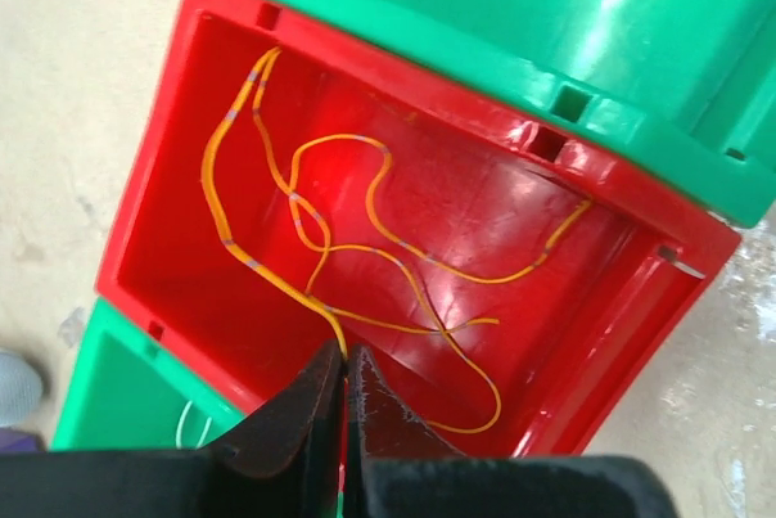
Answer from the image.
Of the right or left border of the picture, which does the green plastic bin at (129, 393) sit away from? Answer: Right
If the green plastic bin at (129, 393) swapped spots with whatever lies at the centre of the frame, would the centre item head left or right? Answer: Left
